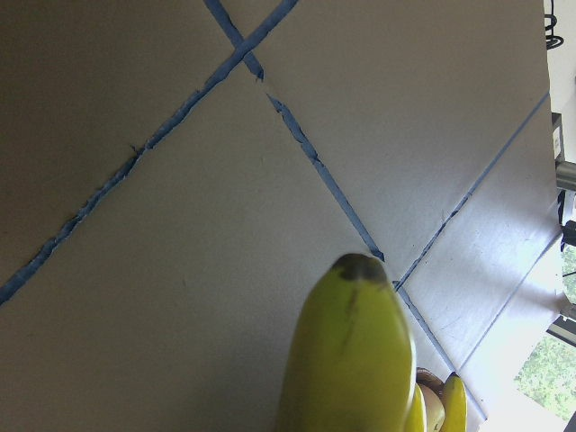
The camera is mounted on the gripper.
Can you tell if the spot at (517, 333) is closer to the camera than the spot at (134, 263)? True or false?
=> false
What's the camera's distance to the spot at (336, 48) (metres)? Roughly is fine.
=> 0.37
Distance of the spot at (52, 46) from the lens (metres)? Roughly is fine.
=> 0.24
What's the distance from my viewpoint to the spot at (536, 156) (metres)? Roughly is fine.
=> 0.71
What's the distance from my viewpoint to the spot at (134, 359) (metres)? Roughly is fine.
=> 0.35
